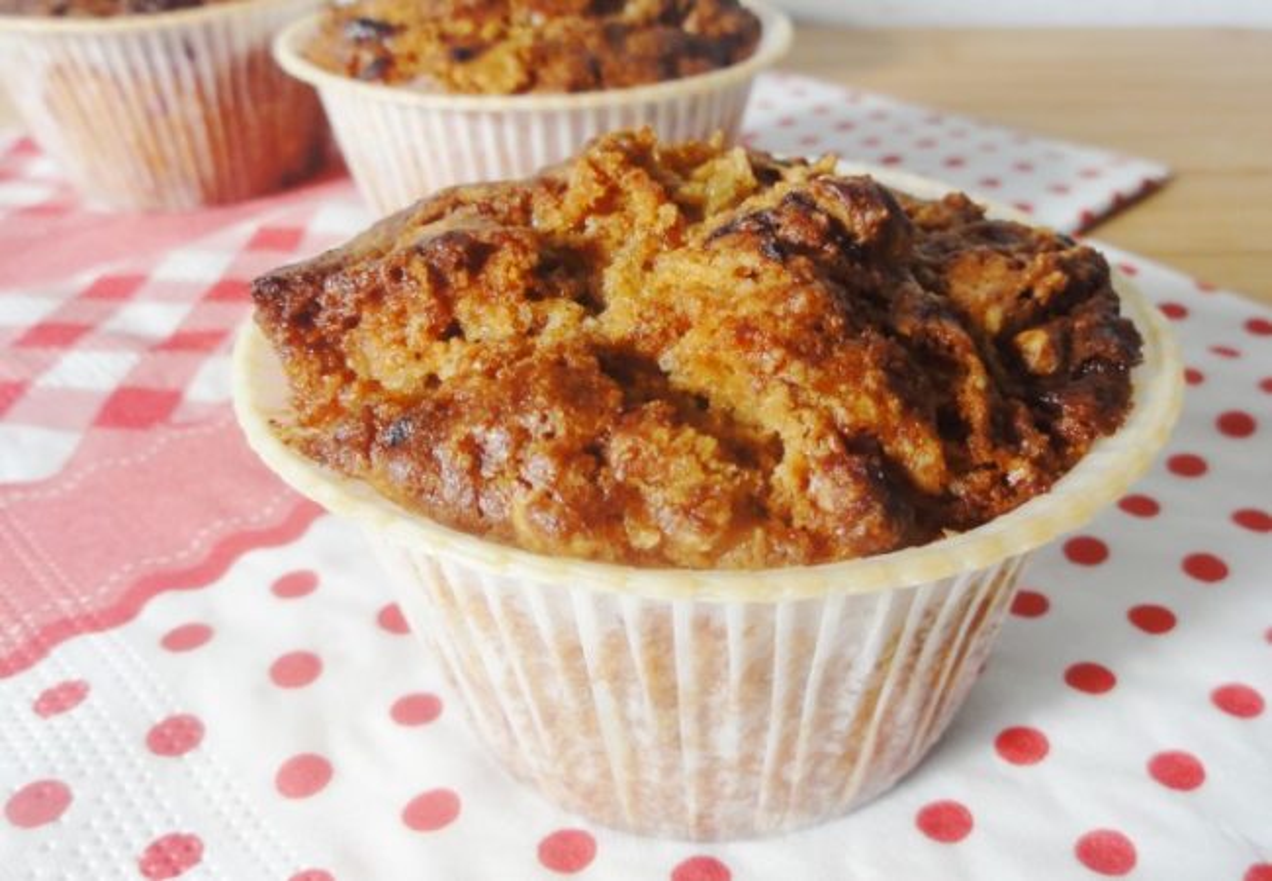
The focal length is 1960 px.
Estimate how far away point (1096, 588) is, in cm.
19.4
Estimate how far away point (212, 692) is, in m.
0.18
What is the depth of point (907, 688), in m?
0.16
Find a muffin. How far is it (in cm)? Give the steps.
Position in the image: (705, 461)
Edge pixels: (251, 437), (1128, 476)
Size in pixels = √((1128 − 251)² + (476 − 437)²) = 878 px
Physical size ≈ 7.0 cm
Distance from the camera = focal length × physical size ÷ size in pixels = 1960 × 7.0 ÷ 878 = 15.6 cm
